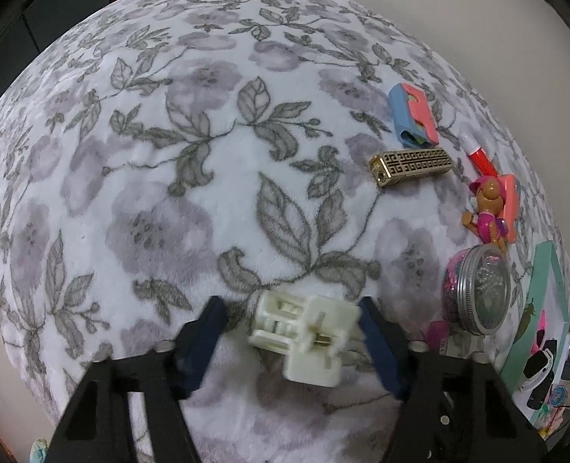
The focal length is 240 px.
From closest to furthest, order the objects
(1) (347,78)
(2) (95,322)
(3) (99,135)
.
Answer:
(2) (95,322) < (3) (99,135) < (1) (347,78)

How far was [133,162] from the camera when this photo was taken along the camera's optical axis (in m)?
0.130

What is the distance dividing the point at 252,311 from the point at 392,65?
295mm

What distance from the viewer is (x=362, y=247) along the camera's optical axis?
0.463ft

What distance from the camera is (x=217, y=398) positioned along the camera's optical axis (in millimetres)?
105

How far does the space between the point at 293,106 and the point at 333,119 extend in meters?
0.032

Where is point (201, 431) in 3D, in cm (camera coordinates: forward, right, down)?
(9.6, -5.1, 11.9)

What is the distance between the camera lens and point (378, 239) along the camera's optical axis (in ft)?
0.474

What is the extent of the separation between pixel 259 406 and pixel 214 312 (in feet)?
0.225

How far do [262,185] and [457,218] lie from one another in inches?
6.49

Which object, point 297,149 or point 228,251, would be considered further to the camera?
point 297,149

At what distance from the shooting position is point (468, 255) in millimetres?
129

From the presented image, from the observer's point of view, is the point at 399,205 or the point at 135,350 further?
the point at 399,205

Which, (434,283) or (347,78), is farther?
(347,78)

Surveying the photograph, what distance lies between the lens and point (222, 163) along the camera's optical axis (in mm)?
140

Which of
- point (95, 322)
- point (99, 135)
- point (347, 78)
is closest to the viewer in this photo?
point (95, 322)

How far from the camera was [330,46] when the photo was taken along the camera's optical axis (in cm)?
19.6

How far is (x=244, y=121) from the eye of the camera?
5.91 inches

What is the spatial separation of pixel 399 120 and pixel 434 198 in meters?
0.070

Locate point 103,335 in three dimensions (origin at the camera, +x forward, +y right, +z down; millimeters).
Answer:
(101, -110, 62)

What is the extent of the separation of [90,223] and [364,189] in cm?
18.6

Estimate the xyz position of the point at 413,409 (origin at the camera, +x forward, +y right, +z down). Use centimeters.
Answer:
(4.0, 3.3, 4.5)

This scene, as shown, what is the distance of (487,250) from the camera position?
0.410 ft
